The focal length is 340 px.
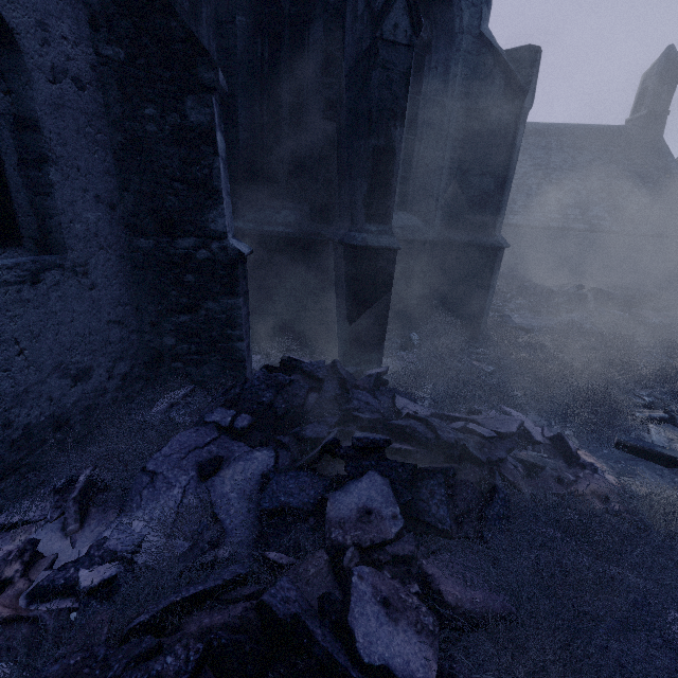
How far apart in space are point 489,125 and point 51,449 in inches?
316

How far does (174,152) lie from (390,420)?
378 centimetres

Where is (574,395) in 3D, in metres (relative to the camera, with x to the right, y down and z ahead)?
(3.68, 0.88, 5.29)

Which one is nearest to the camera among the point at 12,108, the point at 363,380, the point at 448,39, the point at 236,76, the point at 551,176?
the point at 12,108

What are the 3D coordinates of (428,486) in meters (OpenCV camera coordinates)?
(0.74, 1.23, 2.81)

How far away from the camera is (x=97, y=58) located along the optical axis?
3.28 metres

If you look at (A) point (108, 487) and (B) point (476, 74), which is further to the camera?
(B) point (476, 74)

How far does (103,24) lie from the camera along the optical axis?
3.19 meters

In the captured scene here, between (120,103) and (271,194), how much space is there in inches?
117

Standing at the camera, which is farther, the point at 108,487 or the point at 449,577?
the point at 108,487

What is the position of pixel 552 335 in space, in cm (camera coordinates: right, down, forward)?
(523, -9, 831)

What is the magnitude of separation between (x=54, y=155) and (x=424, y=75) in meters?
6.08

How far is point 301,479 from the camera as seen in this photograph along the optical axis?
2.98 meters

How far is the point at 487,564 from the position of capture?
2.47 meters

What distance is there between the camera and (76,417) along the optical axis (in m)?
3.51

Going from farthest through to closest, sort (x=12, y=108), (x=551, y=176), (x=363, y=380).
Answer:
(x=551, y=176) → (x=363, y=380) → (x=12, y=108)

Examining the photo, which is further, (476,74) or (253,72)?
(476,74)

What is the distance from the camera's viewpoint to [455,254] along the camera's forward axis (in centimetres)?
702

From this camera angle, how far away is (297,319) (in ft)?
20.1

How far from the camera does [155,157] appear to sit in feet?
12.0

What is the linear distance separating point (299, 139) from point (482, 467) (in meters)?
5.76

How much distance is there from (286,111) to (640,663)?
7.47m

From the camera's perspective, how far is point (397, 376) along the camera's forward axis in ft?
17.8
